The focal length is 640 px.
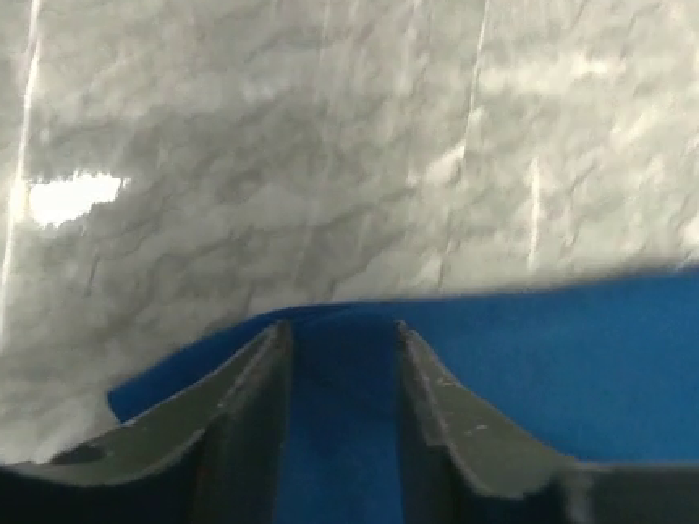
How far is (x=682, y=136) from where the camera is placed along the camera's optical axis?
176 mm

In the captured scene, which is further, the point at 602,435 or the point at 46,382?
the point at 602,435

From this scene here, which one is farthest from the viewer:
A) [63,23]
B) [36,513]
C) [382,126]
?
[382,126]

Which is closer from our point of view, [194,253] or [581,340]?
[194,253]

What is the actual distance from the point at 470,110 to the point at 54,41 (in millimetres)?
97

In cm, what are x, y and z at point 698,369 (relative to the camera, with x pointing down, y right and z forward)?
(3.2, 10.3, 18.3)

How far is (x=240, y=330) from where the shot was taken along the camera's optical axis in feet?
0.50

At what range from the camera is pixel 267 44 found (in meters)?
0.14

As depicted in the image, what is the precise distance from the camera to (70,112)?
0.14 m

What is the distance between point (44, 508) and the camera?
45 mm

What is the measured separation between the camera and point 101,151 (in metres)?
0.14

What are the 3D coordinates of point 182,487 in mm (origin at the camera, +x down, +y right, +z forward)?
(26, -19, 73)

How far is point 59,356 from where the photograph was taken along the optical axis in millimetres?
145

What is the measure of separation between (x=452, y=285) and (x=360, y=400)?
3.8 centimetres

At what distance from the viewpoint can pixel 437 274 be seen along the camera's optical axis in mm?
164

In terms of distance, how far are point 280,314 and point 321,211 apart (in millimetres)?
27

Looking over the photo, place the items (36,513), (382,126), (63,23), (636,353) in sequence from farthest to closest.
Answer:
(636,353) > (382,126) > (63,23) > (36,513)

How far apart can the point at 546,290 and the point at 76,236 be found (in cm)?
12.0

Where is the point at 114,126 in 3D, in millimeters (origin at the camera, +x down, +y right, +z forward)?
(-30, -52, 140)

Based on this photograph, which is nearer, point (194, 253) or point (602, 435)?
point (194, 253)

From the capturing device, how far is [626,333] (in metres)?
0.18

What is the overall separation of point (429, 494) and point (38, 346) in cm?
10.1
